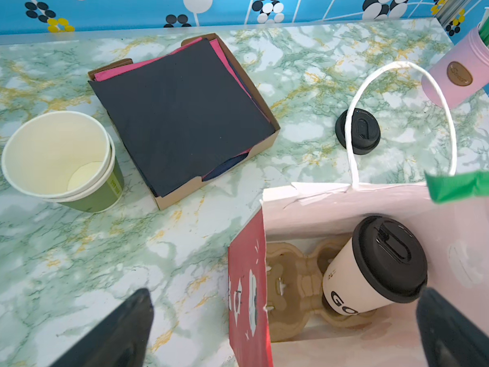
Compared with the jaws, the black lid located at (389, 253) is off to the right.
The depth of the white paper cup located at (57, 155) is 0.308 metres.
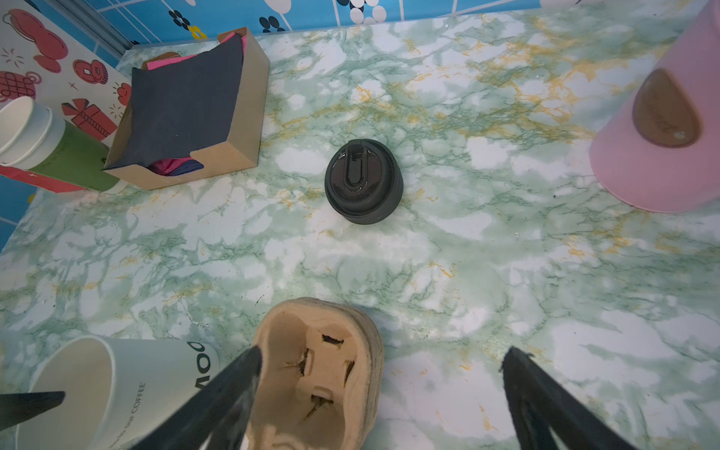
Compared with the jaws, the brown cup carrier is off to the left.
The depth of the black plastic lid is 0.276 metres.
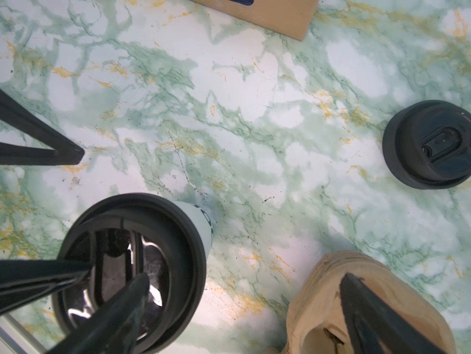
Compared with the jaws, the black lid located at (434, 135) is off to the right.
The depth of the black lid located at (434, 135) is 0.204 metres.
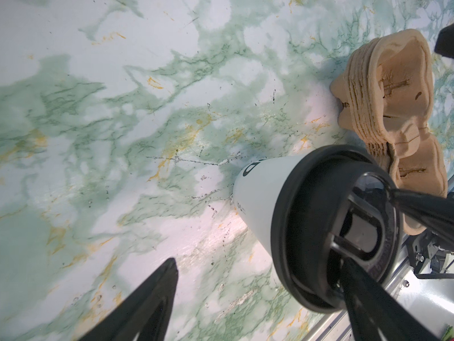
Compared with the jaws, the black lid is off to the right.
The depth of the black lid is 0.086 metres.
